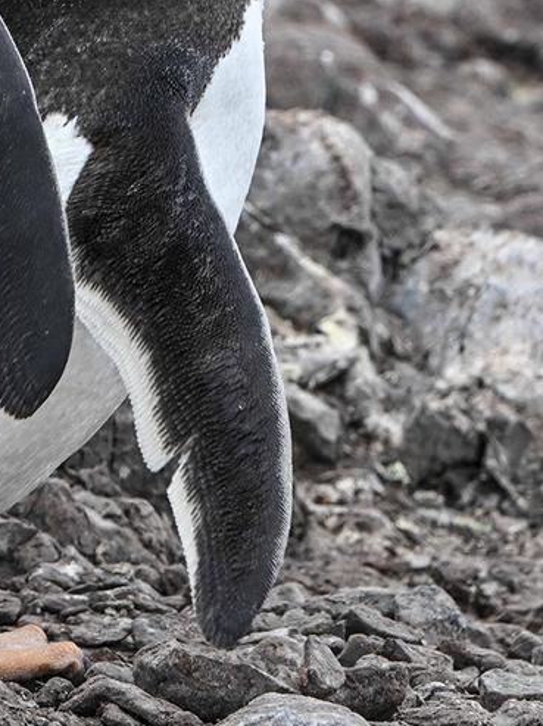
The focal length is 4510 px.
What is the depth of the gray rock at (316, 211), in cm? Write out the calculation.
Edge pixels: (269, 110), (374, 298)
Actual span ≈ 41.7 cm
Span in the image = √((374 − 269)² + (298 − 110)²) = 215 px
Depth = focal length × actual span ÷ span in the image = 4510 × 41.7 ÷ 215 = 874.7 cm
